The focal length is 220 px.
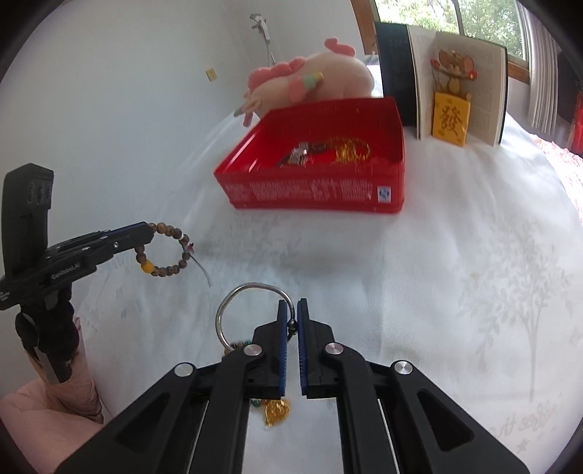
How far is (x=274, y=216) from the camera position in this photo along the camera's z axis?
299 millimetres

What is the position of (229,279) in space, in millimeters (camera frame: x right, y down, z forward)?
(-74, 37, 260)

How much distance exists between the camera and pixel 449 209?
0.216 m

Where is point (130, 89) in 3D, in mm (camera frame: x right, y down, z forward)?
(-857, -847, 722)

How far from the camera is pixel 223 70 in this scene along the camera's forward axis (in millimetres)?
1218

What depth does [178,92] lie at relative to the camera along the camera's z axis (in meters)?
0.994

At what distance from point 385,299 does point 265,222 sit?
182 mm

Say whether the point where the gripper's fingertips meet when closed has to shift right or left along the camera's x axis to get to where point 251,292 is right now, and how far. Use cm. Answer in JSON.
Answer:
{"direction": "left", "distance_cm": 4.4}

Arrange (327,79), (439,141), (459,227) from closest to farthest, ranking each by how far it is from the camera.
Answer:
(459,227)
(439,141)
(327,79)

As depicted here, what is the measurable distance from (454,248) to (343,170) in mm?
145

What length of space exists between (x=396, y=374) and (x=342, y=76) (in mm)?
482

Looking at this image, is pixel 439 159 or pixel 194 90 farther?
pixel 194 90

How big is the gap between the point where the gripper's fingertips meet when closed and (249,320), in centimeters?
10.7

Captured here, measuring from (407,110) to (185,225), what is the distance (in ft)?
1.524

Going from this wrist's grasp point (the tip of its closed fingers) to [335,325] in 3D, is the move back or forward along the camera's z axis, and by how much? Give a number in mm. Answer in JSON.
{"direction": "forward", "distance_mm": 61}

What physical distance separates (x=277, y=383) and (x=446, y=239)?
0.223m

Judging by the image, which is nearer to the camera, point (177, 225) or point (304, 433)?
point (304, 433)

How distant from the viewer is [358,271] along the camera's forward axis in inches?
8.41

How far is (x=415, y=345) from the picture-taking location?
6.05 inches

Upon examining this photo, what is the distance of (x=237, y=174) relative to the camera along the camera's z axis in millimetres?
273

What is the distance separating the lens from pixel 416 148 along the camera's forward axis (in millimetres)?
298

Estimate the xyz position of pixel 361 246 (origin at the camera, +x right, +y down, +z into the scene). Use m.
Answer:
(0.075, -0.002, 0.230)

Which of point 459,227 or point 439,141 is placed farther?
point 439,141

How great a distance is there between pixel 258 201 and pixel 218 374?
0.867 feet

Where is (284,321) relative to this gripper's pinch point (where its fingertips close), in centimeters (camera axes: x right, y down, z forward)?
(-0.4, -0.3, -3.0)

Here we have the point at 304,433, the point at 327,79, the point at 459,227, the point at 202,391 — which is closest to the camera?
the point at 202,391

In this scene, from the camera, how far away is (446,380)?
0.410 ft
